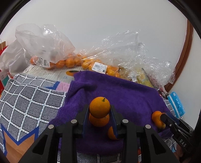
The camera is separated from the stem @ (103, 99) by 10.8 centimeters.
The camera sees the spot at (140, 58) at a depth of 31.5 centimeters.
The range from the camera to the purple towel @ (119, 93) is 25.3 centimeters.
For the spot at (115, 82) versus the spot at (126, 132), closer to the camera is the spot at (126, 132).
Out of the spot at (32, 93) and the spot at (41, 69), closest to the camera is the spot at (32, 93).
The direct distance between the spot at (32, 93) and the purple towel @ (119, 93) works out to 26.3 centimeters.
